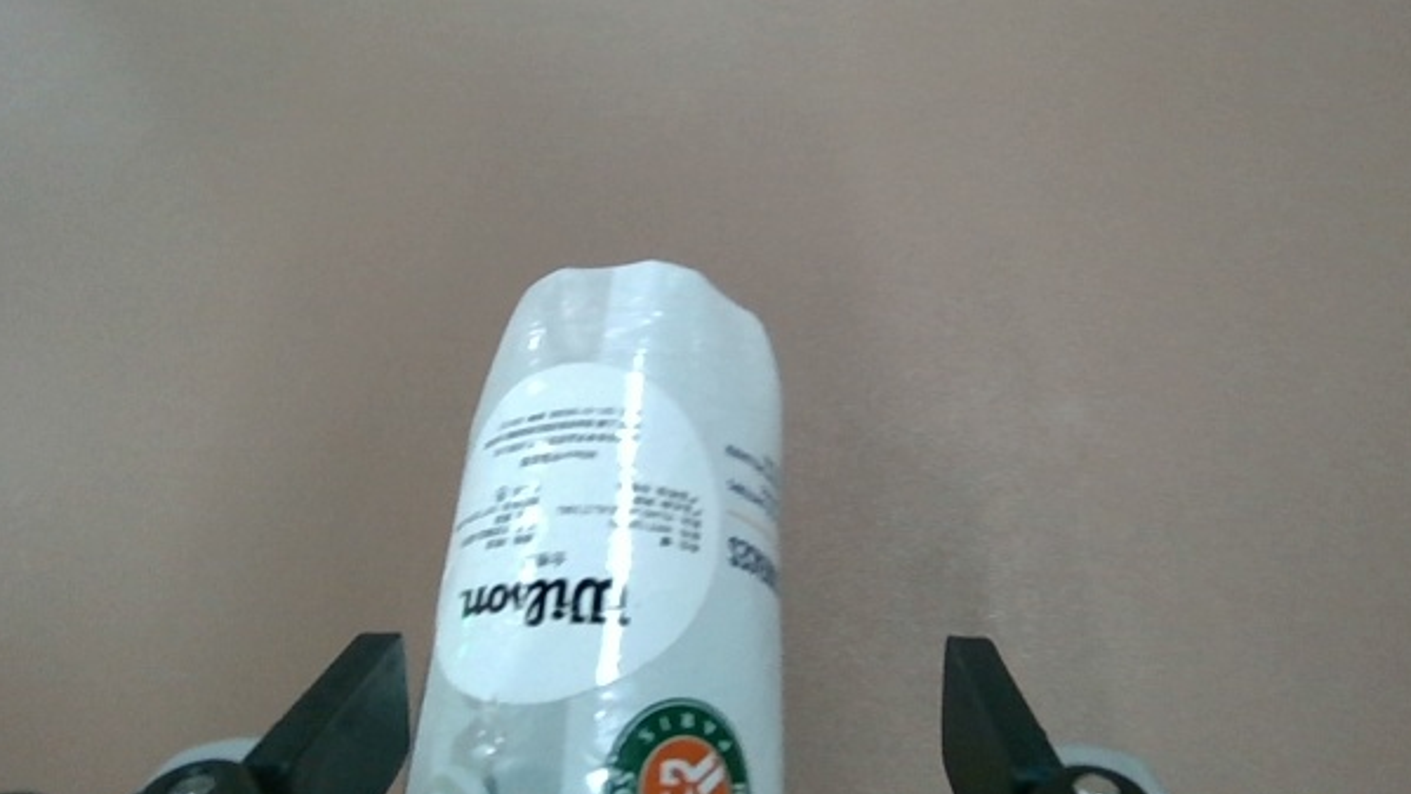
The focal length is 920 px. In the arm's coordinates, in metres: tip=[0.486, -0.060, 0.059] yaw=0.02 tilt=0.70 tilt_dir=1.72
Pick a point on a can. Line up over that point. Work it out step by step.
Can: at (613, 594)
Where the gripper would land: (678, 694)
Offset right in the image ≈ -0.013 m
Offset up in the image ≈ 0.018 m
Image right, in the arm's axes = (cos(yaw), sin(yaw)) = (cos(0.02), sin(0.02)) = (1.000, 0.020)
Image up, in the arm's axes = (-sin(yaw), cos(yaw)) = (-0.020, 1.000)
Move = offset right × image right + offset up × image up = -0.013 × (1.000, 0.020) + 0.018 × (-0.020, 1.000) = (-0.013, 0.018) m
Goal = tip + move = (0.486, -0.060) + (-0.013, 0.018) = (0.473, -0.042) m
Length of the move = √((-0.013)² + 0.018²) = 0.022 m
Lined up already (within 0.02 m)? 0.022 ≥ 0.02, so no
